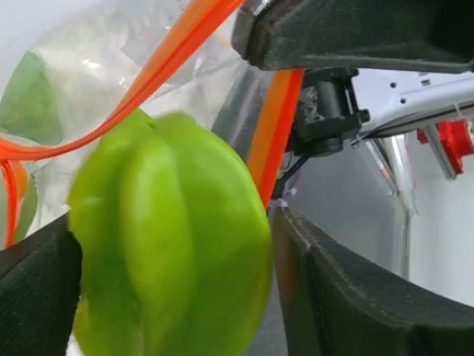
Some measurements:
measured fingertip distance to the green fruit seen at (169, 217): 0.028 m
